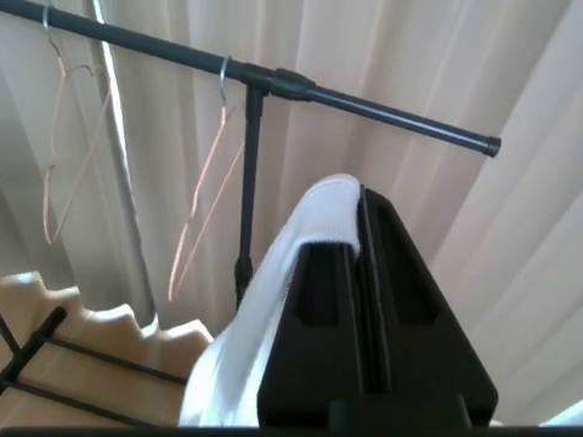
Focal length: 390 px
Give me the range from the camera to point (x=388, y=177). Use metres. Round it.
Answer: 0.81 metres.
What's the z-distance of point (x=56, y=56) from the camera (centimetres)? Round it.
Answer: 88 centimetres.
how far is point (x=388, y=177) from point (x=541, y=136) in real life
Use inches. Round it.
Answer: 11 inches.
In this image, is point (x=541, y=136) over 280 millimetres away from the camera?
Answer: Yes.
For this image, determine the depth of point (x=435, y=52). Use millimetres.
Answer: 608 millimetres.
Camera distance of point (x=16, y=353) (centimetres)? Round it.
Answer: 137 centimetres.
